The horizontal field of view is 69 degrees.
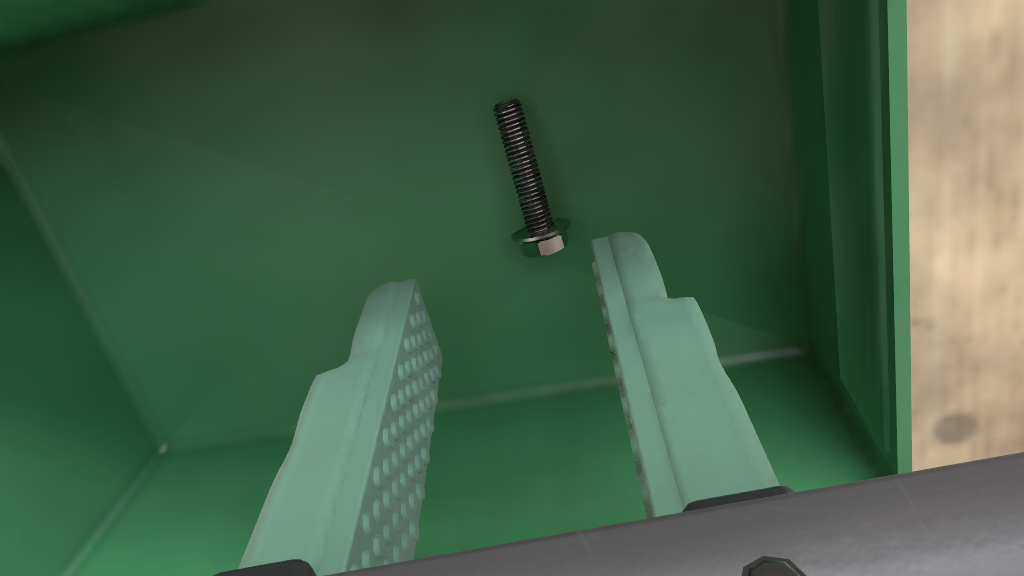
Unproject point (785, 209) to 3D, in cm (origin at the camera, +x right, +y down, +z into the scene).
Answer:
(7.7, -2.2, 21.0)

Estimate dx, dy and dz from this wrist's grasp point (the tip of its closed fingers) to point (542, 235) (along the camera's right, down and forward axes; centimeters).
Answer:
(0.8, -1.7, 4.9)

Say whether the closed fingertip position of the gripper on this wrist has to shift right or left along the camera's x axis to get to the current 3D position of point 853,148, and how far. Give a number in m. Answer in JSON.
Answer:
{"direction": "right", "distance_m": 0.069}

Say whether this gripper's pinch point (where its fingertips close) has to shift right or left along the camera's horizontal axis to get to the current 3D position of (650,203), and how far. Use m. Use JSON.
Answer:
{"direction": "right", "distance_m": 0.039}

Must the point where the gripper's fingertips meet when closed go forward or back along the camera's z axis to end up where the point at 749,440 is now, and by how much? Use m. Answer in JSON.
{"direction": "back", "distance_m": 0.065}

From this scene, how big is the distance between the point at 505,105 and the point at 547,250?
0.040 metres

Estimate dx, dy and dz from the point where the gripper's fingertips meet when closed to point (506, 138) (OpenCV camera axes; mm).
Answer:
(-2, -42, 47)

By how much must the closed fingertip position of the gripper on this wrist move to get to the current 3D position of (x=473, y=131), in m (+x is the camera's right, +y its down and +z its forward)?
(-0.011, -0.046, 0.054)

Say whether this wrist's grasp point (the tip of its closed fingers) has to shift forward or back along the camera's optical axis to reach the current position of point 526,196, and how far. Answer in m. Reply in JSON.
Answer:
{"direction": "forward", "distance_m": 0.050}

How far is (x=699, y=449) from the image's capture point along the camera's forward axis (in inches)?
3.44

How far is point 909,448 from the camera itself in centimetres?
16.5

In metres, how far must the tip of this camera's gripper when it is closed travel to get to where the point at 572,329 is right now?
0.082

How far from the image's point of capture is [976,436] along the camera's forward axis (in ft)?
0.795

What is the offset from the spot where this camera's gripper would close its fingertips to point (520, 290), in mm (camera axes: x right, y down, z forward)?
(2, -2, 75)

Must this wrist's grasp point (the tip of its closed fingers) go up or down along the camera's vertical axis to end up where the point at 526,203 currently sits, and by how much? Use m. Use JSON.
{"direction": "up", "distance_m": 0.026}

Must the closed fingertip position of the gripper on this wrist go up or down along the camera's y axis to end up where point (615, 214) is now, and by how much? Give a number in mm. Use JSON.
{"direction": "up", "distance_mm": 24}

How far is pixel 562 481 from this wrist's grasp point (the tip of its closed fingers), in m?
0.073

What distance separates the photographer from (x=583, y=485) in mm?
201
